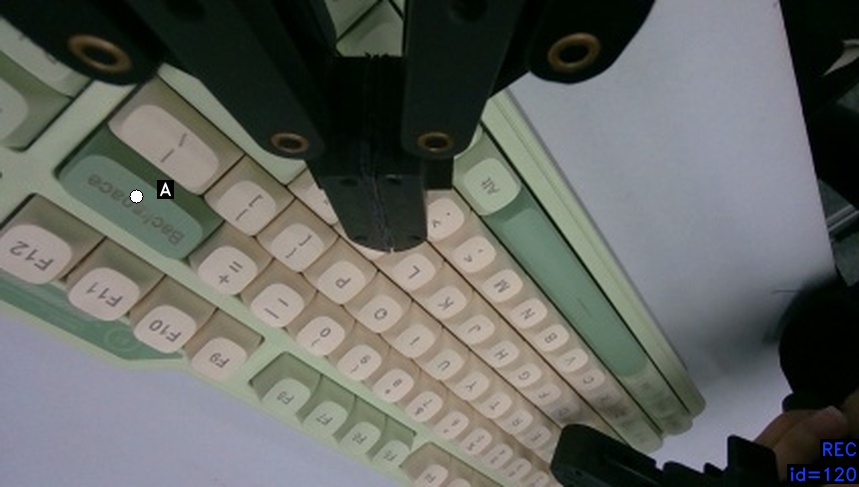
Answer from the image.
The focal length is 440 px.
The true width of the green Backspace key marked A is eighteen millimetres.
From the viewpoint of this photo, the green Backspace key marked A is one hundred eleven millimetres away.
